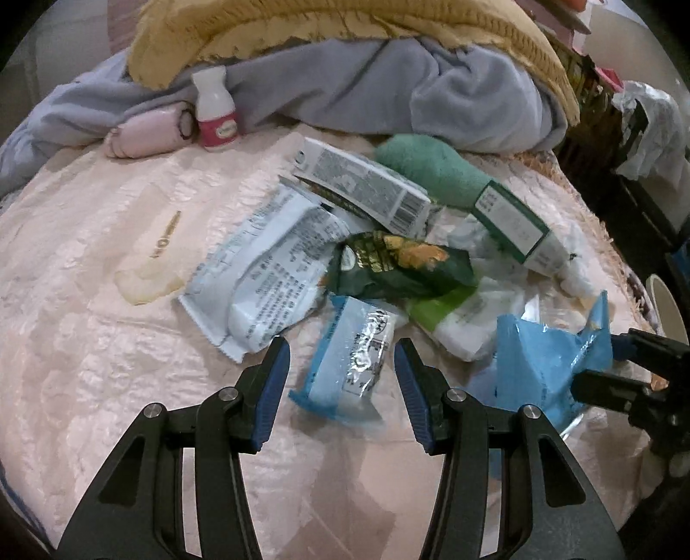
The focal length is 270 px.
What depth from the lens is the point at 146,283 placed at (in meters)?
0.163

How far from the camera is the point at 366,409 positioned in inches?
4.50

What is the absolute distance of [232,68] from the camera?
0.214 metres

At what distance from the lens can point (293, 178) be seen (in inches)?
8.14

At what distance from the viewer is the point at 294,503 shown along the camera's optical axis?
0.093m

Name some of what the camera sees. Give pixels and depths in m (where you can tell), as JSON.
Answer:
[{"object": "dark green wrapper", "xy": [397, 271], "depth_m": 0.153}, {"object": "green cloth", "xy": [431, 167], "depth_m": 0.203}, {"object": "small bottle", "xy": [214, 111], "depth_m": 0.241}, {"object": "white wrapper", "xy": [267, 276], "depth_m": 0.149}, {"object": "small blue-and-clear packet", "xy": [350, 357]}, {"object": "bed", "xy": [86, 344]}]

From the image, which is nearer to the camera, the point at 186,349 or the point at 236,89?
the point at 186,349

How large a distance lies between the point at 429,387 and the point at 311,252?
0.118 m

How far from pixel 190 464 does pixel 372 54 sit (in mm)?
372

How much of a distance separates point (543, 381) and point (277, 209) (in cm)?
18.0

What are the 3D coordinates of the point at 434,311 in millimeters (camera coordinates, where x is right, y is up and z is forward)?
(52, -17, 141)

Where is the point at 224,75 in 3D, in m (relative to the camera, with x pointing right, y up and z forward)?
(-0.136, 0.240, 0.217)

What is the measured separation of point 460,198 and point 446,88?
0.367 feet

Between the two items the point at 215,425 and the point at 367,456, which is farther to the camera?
the point at 367,456

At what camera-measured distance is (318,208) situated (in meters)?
0.172

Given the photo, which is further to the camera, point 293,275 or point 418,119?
point 418,119

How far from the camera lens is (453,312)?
134 millimetres

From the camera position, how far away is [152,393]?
0.393 feet
